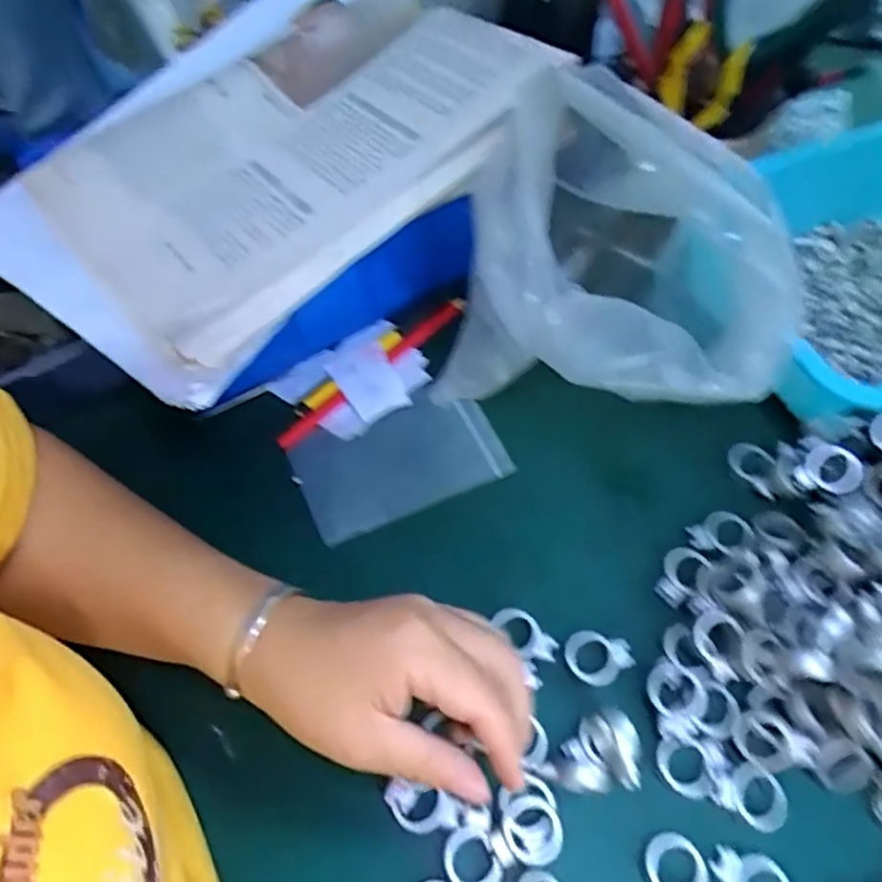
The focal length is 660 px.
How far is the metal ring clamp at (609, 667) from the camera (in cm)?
34.8
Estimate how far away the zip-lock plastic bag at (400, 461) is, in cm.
42.1
